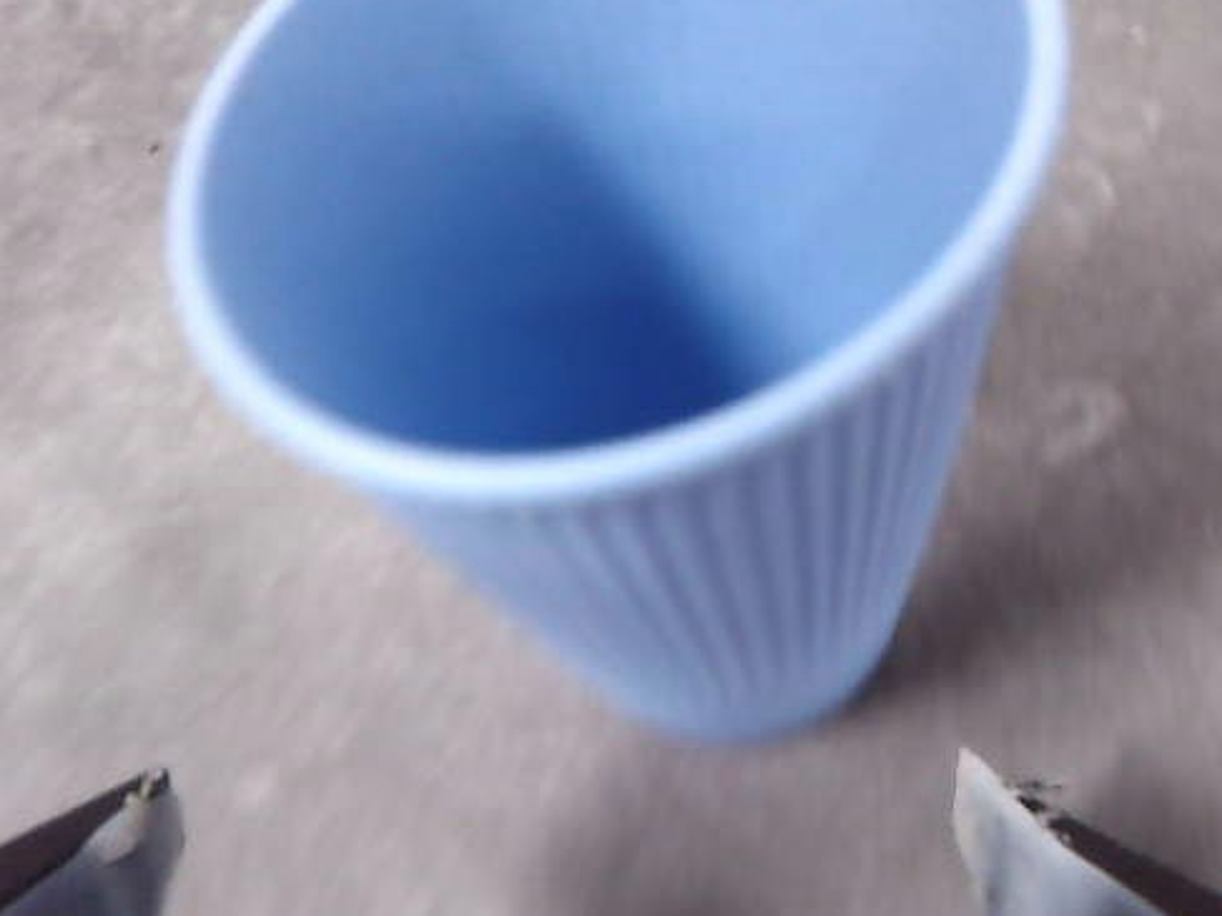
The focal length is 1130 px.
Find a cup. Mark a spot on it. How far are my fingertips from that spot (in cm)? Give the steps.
Where the fingertips would meet: at (578, 802), depth ≈ 13.4 cm
Cup: at (613, 274), depth ≈ 16.6 cm
Forward = object depth − fingertip depth = 16.6 − 13.4 = 3.2 cm
Right of the fingertips ≈ 0.5 cm
Down from the fingertips ≈ -7.1 cm
Total distance = √(forward² + right² + down²) = √(3.2² + 0.5² + (-7.1)²) = 7.8 cm
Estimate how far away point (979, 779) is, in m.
0.132
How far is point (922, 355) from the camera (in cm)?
8.7
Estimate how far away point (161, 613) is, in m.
0.222
